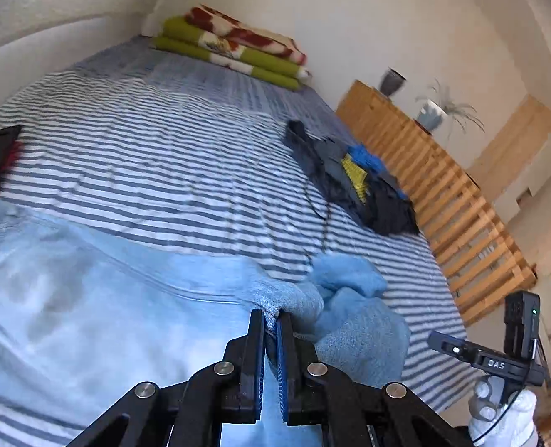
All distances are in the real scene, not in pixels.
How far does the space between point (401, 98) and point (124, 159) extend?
59.01 inches

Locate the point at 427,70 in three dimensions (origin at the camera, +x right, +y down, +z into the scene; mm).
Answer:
(910, -950, 1151)

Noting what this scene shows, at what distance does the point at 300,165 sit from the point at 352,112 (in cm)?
85.6

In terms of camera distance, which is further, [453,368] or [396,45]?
[396,45]

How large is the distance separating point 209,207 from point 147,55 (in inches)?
42.00

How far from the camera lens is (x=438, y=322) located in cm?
52.1

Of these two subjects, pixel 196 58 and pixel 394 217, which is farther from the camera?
pixel 196 58

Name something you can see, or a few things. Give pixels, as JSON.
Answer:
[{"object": "light-blue denim pants", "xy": [93, 320]}]

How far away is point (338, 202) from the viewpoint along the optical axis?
63.0 cm

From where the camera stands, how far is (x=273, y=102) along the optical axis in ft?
3.366

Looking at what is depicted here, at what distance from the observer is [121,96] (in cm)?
56.2

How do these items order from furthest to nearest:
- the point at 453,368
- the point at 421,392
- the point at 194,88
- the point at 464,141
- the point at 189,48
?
the point at 464,141
the point at 189,48
the point at 194,88
the point at 453,368
the point at 421,392

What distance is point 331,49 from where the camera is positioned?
1481mm

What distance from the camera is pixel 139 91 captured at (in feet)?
2.017

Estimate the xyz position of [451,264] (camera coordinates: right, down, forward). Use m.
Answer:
(0.605, 0.123, 0.723)

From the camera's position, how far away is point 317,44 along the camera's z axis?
4.786ft

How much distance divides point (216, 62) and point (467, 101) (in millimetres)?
1436

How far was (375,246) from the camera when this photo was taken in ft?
1.943
